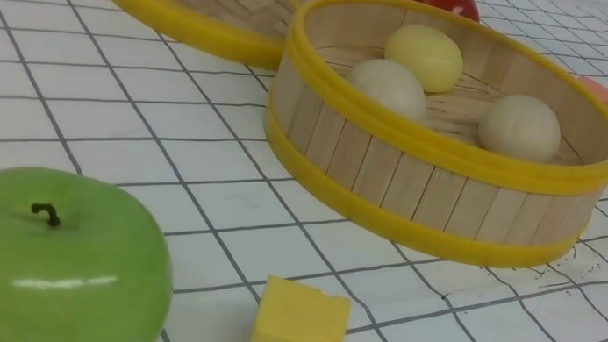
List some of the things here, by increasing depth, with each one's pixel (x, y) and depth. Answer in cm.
1. white egg: [389, 83]; 44.6 cm
2. white egg: [519, 126]; 47.7 cm

